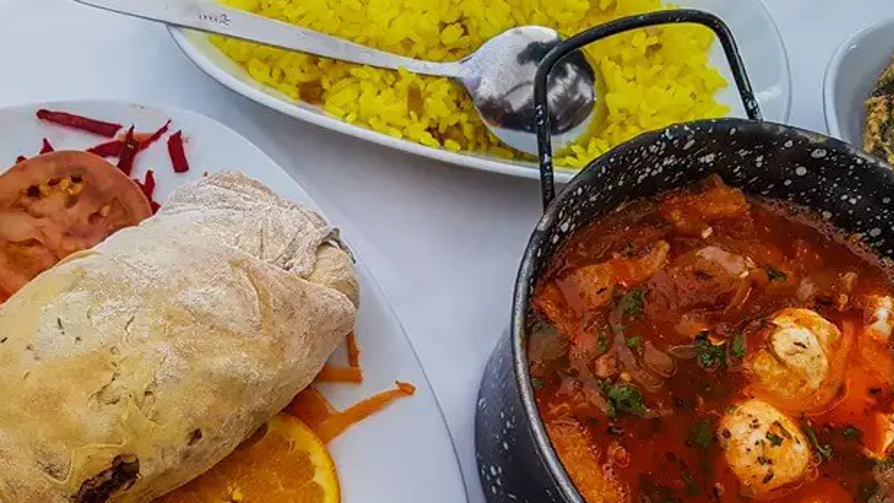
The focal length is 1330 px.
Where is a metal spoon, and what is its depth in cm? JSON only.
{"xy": [477, 73], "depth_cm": 47.7}
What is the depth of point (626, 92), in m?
0.482
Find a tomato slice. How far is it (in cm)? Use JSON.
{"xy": [52, 213], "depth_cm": 44.2}
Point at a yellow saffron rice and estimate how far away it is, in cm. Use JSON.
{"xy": [452, 23], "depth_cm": 49.4}
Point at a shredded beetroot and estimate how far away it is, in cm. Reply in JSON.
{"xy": [80, 122], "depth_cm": 45.6}
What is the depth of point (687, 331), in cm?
40.0
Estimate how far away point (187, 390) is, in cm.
39.1
